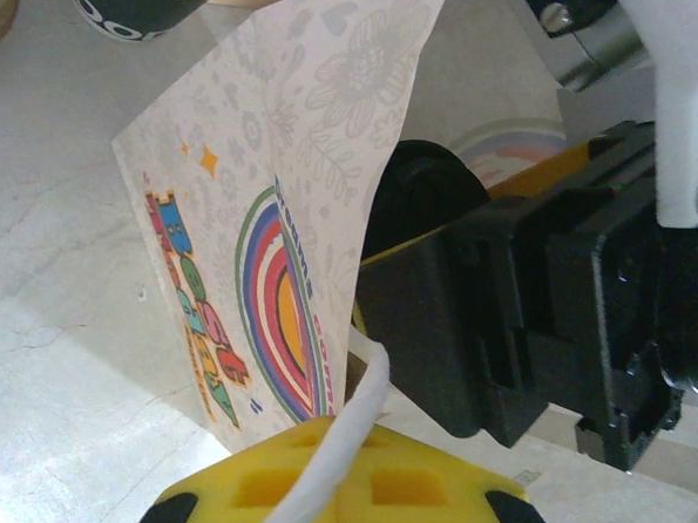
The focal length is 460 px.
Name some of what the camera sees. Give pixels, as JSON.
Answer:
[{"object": "rainbow-printed bag wall", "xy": [283, 221]}]

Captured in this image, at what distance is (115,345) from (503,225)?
0.27m

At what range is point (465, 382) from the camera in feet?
0.39

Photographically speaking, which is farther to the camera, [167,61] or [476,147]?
[476,147]

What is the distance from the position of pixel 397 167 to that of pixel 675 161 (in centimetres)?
9.9

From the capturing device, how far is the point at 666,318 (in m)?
0.10

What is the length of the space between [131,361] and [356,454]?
0.27 metres

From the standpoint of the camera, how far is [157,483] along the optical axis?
11.88 inches

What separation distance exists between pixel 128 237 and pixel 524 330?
0.26 m

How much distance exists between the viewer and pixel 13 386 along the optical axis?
0.25m

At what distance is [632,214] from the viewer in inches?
3.57

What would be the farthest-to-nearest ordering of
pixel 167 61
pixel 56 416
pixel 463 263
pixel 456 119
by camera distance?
pixel 456 119 > pixel 167 61 > pixel 56 416 > pixel 463 263

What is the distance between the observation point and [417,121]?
0.44 meters

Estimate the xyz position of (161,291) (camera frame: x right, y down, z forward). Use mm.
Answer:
(-125, 20, 301)

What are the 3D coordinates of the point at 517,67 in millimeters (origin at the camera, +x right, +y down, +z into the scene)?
(192, -221, 530)

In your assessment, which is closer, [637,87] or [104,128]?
[637,87]

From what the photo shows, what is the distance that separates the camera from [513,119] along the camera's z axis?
1.730ft

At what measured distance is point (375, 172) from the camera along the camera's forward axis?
9.0 centimetres
